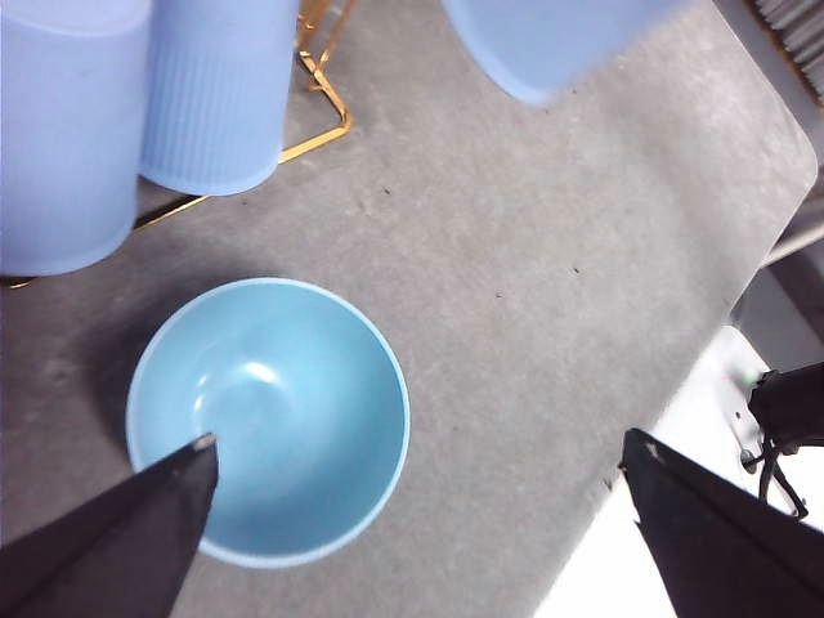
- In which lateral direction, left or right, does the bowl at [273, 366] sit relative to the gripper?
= left
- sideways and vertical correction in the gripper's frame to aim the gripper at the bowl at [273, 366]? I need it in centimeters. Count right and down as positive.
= (-7.6, 5.9)
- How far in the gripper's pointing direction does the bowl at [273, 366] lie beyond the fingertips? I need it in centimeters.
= 16.2
